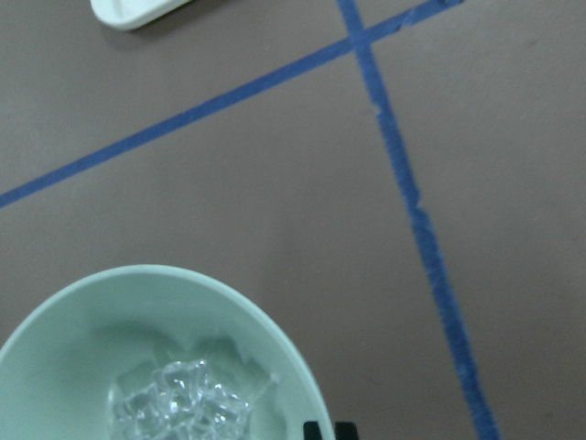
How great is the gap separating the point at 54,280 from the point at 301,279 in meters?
0.178

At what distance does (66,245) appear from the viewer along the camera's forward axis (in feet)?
0.961

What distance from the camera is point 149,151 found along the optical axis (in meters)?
0.283

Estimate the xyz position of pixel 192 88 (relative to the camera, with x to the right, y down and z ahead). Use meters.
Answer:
(-0.067, -0.086, 0.280)

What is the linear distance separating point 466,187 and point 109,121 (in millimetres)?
239

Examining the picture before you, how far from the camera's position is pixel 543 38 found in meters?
0.217

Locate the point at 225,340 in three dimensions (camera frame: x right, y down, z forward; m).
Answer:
(-0.033, 0.059, 0.206)

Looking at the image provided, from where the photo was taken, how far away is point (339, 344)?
22.4 centimetres

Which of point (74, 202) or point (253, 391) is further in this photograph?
point (74, 202)

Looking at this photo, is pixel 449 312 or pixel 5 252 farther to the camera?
pixel 5 252

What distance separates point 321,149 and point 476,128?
0.272 ft

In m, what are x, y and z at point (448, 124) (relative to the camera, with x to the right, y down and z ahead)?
(0.082, -0.050, 0.225)

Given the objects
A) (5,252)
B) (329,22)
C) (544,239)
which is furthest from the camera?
(5,252)

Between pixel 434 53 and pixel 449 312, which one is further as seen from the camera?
pixel 434 53

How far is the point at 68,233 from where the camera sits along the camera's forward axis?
0.965 feet

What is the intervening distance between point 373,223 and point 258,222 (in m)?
0.067

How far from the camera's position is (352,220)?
23.3 cm

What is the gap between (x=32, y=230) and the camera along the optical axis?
1.001ft

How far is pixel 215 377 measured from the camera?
20.6 centimetres

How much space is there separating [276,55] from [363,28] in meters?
0.055

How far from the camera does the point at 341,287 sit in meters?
0.229

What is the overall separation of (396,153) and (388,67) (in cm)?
5.1

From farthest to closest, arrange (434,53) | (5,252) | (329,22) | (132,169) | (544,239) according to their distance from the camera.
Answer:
(5,252)
(132,169)
(329,22)
(434,53)
(544,239)
